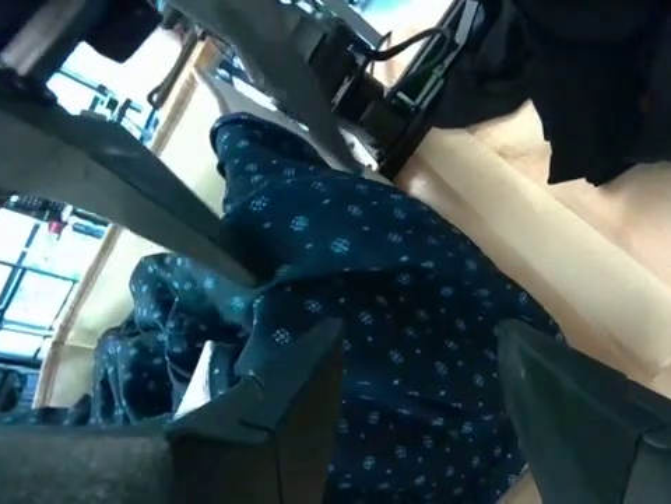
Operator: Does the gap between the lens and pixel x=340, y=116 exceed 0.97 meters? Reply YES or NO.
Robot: NO.
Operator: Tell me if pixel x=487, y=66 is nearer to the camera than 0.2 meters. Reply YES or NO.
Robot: NO.
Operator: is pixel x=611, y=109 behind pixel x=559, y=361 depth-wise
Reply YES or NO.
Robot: YES.
